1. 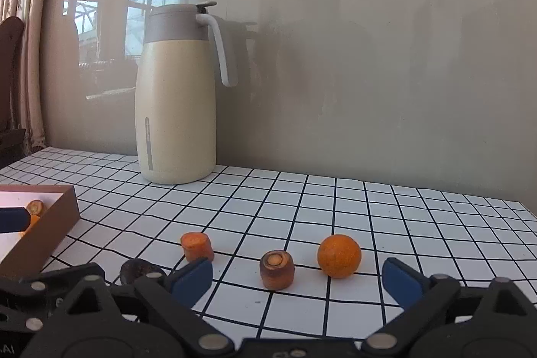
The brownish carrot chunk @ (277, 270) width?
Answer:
29 mm
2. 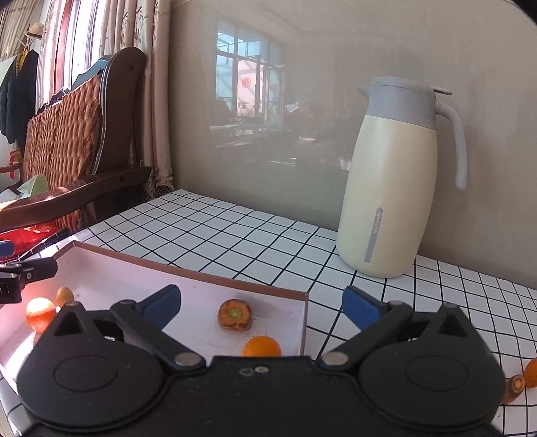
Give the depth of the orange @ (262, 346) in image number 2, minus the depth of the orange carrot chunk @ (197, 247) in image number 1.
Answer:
-50 mm
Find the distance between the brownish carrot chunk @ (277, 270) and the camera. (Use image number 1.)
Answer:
222 mm
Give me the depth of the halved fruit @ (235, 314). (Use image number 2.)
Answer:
235 mm
